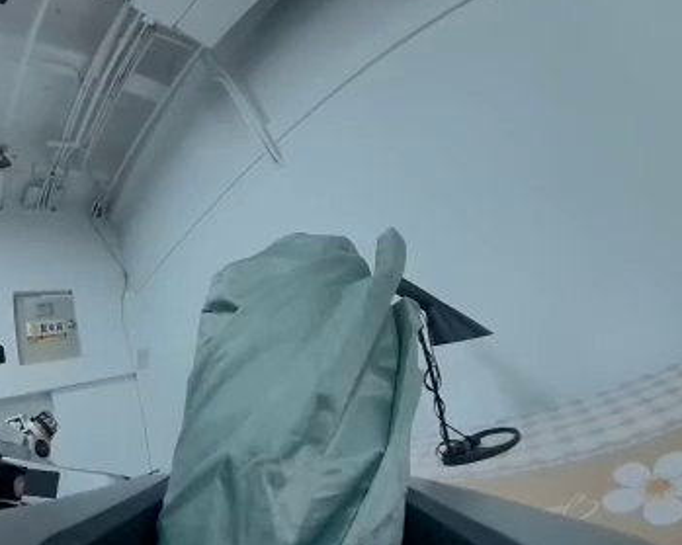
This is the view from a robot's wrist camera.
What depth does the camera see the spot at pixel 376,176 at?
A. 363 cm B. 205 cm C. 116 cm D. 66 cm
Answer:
C
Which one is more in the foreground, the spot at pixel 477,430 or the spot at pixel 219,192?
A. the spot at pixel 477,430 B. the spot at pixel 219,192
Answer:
A
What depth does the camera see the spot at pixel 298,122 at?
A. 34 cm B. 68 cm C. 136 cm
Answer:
C
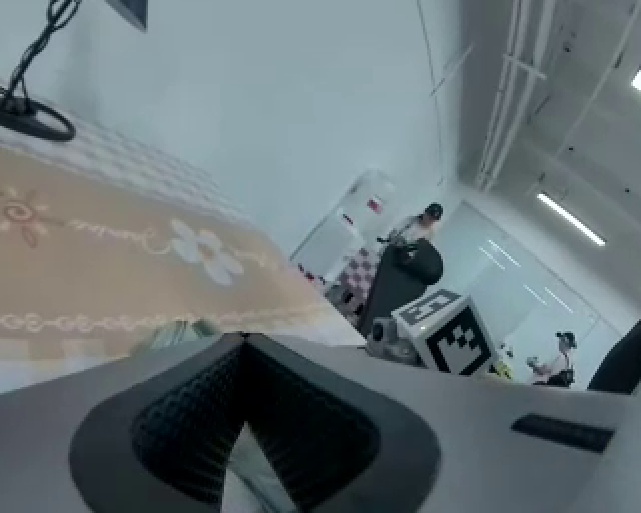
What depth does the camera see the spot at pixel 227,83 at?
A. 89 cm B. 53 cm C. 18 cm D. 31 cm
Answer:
A
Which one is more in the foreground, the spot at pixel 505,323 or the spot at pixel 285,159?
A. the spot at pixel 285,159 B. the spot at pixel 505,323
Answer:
A
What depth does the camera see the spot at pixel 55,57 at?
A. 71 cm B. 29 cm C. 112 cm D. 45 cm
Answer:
D
